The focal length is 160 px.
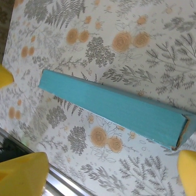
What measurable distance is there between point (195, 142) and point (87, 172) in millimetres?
218

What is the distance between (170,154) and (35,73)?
41.4cm

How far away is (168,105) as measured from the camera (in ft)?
0.806

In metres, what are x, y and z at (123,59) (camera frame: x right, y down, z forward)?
(0.050, -0.074, 0.303)

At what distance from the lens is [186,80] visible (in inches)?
9.19

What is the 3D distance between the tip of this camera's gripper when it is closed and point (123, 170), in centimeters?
21.6

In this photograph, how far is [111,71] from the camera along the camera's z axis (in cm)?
31.9

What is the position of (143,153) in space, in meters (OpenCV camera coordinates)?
(0.077, 0.094, 0.264)

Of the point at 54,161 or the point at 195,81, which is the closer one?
the point at 195,81

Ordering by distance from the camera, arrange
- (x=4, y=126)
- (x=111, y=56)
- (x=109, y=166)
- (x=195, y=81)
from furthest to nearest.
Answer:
(x=4, y=126)
(x=111, y=56)
(x=109, y=166)
(x=195, y=81)

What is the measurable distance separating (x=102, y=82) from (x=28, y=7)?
0.416 metres

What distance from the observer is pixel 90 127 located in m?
0.338

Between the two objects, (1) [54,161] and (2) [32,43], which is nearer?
(1) [54,161]

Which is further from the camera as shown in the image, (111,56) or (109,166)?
(111,56)

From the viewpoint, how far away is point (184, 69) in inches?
9.30

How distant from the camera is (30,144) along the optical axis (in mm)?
465

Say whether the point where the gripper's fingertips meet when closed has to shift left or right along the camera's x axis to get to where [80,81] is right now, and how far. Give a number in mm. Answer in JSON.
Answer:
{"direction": "left", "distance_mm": 29}

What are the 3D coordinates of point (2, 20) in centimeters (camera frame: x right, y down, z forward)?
(-37.7, -30.9, 65.9)

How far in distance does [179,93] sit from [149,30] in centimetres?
12.4

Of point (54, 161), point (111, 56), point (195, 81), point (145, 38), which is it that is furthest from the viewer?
point (54, 161)

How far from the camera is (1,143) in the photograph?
567mm

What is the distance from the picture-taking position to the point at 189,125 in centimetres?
13.1

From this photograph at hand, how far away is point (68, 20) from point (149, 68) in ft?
0.858

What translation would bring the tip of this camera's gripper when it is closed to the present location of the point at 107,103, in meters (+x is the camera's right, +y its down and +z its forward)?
(0.000, -0.030, 0.066)

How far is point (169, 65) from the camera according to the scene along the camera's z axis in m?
0.251

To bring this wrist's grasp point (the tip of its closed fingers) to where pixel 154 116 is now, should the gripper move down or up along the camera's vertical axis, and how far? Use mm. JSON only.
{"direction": "up", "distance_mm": 20}

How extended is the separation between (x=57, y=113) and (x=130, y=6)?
11.39 inches
